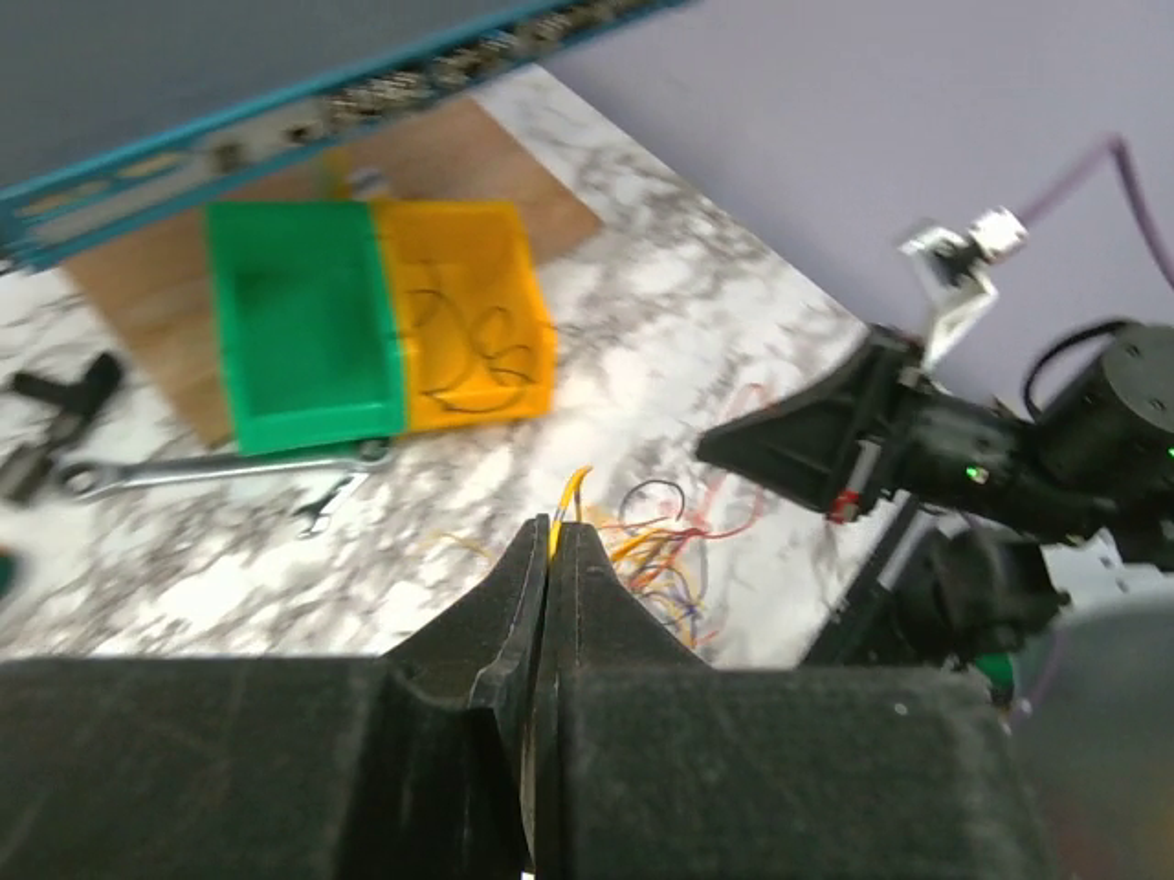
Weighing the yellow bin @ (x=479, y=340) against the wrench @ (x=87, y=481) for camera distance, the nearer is the wrench.
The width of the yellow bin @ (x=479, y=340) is 12 cm.
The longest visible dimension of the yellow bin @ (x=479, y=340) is 19 cm.
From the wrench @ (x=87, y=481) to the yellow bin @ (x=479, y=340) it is 31 cm.
